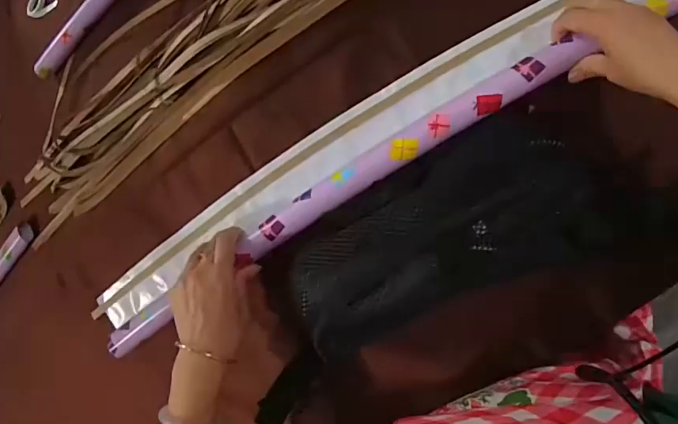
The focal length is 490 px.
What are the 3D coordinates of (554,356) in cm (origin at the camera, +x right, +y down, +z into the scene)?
(19.4, 13.3, 39.9)

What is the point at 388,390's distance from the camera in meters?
0.427

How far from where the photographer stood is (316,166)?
45.3cm

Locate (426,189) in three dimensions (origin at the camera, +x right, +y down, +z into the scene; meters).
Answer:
(0.073, -0.019, 0.402)

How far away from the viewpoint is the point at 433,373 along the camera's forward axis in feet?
1.366

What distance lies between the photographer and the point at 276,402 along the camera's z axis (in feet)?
1.450

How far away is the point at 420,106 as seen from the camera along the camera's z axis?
42.1 cm

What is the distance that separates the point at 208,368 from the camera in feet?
1.299

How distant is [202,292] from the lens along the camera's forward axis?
1.302 feet

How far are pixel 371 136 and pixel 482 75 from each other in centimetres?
11.3

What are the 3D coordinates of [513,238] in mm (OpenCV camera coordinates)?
(145, 22, 385)

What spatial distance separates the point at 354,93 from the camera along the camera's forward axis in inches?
17.32

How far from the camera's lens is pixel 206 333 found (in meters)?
0.394
